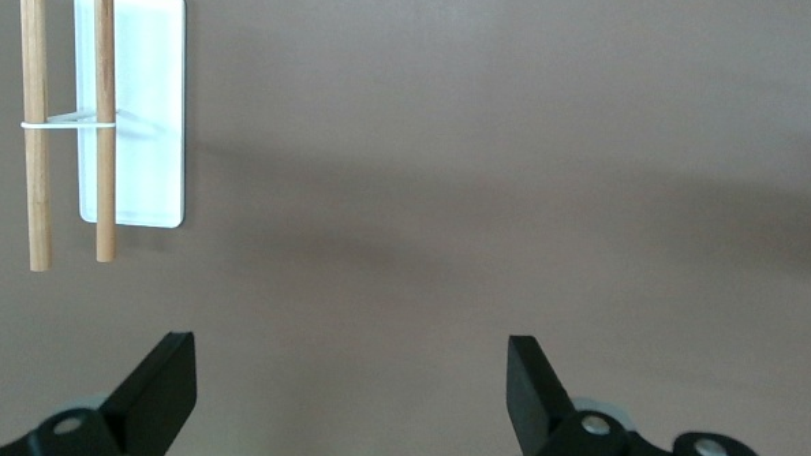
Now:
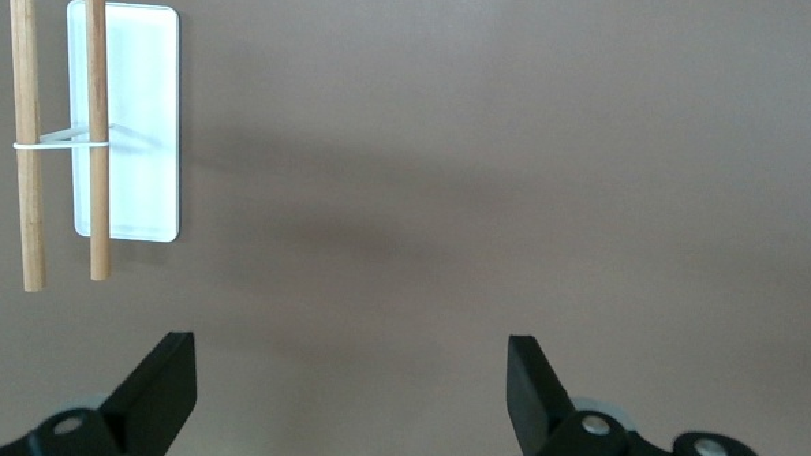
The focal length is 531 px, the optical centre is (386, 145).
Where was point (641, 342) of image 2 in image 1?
[644, 330]
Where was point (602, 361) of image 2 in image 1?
[606, 349]
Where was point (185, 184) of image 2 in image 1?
[189, 170]
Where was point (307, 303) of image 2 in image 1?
[311, 290]
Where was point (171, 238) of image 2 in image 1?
[175, 224]
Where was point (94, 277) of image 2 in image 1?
[100, 259]
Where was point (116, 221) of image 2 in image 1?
[121, 206]
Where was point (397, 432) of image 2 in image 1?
[401, 420]
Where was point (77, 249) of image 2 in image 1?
[81, 235]
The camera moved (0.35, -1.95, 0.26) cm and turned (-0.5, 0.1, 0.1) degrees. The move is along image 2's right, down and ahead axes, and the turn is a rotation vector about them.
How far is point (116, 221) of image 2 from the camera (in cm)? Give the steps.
Same point in image 1: (121, 206)
Lens distortion: small
With the camera's turn undone = (121, 206) rotated by (0.5, -0.1, -0.1) degrees = (120, 202)
Disparity in y = 202 - 221 = -19 px
Pixels from centre = 202 - 145 = 57 px
Depth = (focal length * move down - pixels from centre * move ahead) / disparity = (531 * (-1.95) - 57 * 0.26) / (-19) = (-1035.45 - 14.82) / (-19) = -1050.27 / (-19) = 55.3 cm
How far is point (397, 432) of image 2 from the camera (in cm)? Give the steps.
Same point in image 1: (401, 420)
Lens distortion: small
With the camera's turn undone = (401, 420) rotated by (0.5, -0.1, -0.1) degrees = (400, 414)
Disparity in y = 414 - 432 = -18 px
Pixels from centre = 414 - 145 = 269 px
Depth = (focal length * move down - pixels from centre * move ahead) / disparity = (531 * (-1.95) - 269 * 0.26) / (-18) = (-1035.45 - 69.94) / (-18) = -1105.39 / (-18) = 61.4 cm
